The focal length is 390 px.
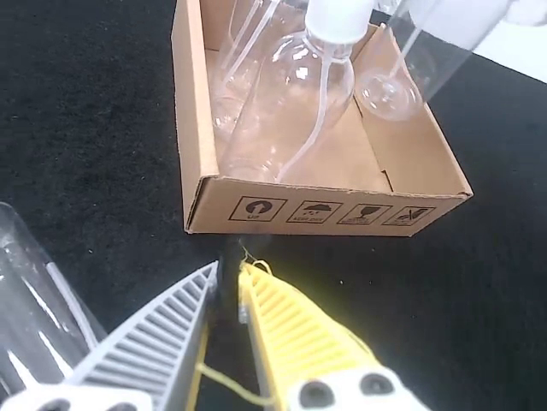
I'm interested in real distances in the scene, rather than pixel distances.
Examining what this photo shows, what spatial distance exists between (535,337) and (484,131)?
0.635 ft

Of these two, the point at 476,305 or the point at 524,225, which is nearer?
the point at 476,305

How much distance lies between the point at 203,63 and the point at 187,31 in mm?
32

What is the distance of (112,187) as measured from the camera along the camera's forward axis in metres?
0.20

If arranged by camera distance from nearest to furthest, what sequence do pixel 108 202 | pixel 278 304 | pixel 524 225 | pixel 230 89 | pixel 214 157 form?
pixel 278 304, pixel 214 157, pixel 108 202, pixel 230 89, pixel 524 225

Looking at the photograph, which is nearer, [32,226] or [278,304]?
[278,304]

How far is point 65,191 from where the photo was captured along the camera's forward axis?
194mm

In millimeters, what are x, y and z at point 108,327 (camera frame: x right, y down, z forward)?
(-68, 55, 171)

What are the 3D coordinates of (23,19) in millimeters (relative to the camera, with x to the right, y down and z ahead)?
(-151, -114, 242)

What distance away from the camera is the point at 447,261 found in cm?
26.2

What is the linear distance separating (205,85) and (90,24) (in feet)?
0.41

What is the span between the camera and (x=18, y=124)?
0.668ft

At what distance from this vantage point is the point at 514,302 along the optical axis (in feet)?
0.87

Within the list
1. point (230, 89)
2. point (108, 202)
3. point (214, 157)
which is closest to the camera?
point (214, 157)

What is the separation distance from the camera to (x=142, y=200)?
0.679ft

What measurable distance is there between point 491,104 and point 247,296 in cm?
38.7

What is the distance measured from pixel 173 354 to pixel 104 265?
107mm

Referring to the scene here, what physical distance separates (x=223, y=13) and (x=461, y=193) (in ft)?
0.65

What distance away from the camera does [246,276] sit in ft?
0.42

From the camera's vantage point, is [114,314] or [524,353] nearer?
[114,314]

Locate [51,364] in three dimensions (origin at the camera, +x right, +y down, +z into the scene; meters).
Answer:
(-0.084, 0.064, 0.154)

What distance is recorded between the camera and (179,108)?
235 mm

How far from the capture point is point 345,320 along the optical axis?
0.698ft
